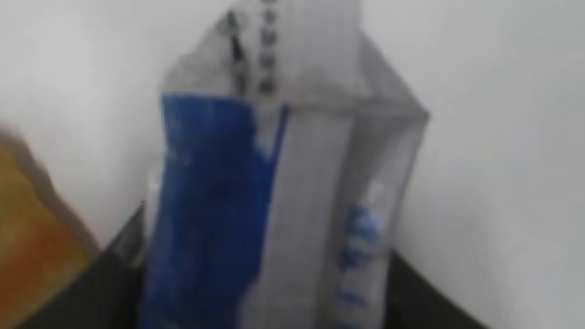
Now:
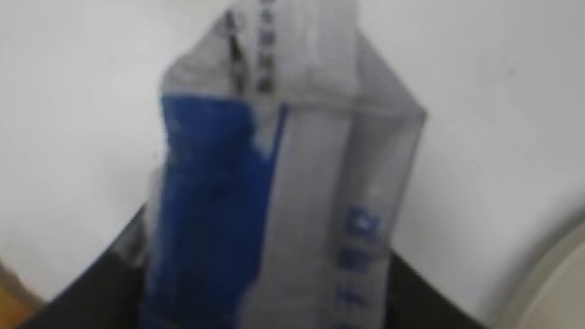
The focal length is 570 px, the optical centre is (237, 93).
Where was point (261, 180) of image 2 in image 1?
moved
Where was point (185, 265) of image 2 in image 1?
moved
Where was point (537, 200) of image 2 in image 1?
out of view
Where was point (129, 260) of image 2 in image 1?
on the gripper
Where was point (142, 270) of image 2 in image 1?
on the gripper
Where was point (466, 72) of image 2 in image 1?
out of view
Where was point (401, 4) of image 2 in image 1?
out of view
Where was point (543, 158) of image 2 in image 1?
out of view
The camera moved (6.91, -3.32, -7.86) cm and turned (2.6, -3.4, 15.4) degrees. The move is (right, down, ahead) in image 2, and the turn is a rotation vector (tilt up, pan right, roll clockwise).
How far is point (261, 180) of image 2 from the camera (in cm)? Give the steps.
In image 1: it moved, so can't triangulate
Depth by eye ~ 7.1 cm
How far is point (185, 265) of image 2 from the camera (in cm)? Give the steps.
In image 1: it moved, so can't triangulate
Depth by eye ~ 7.3 cm
